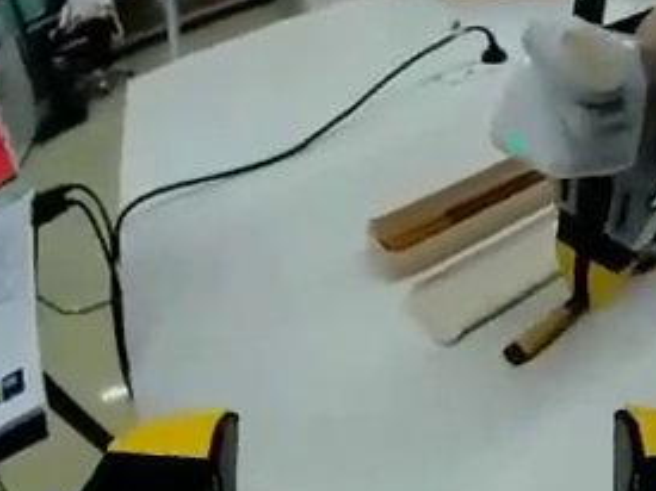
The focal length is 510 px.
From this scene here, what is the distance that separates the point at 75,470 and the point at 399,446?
1291mm

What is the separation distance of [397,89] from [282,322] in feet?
1.271

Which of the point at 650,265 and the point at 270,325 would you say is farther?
the point at 270,325

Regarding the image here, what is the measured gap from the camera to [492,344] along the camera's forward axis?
306 millimetres

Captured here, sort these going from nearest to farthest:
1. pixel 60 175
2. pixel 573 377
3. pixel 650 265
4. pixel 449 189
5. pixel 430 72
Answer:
1. pixel 573 377
2. pixel 650 265
3. pixel 449 189
4. pixel 430 72
5. pixel 60 175

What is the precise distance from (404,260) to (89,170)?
250.6 centimetres

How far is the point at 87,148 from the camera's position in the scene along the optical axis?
2.730 metres

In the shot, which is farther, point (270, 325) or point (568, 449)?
point (270, 325)

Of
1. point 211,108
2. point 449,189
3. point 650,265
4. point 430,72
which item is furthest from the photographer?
point 211,108

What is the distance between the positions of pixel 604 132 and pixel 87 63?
4068mm

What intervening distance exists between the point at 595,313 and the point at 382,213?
0.676ft

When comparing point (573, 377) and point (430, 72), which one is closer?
point (573, 377)

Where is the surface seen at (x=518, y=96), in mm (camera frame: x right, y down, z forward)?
(89, -71, 220)

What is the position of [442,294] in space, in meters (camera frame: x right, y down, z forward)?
(0.080, 0.035, 0.350)

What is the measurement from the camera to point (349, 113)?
2.002 ft

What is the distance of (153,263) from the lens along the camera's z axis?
0.489 metres

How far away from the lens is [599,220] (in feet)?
0.855

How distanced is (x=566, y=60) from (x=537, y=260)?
18.7 cm

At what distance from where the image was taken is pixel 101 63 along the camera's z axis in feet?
11.541

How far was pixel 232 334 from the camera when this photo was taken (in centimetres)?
38.5

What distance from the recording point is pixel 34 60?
325.3 cm

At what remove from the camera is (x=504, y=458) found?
9.74 inches

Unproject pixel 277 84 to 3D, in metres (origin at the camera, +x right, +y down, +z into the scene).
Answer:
(-0.086, -0.249, 0.769)
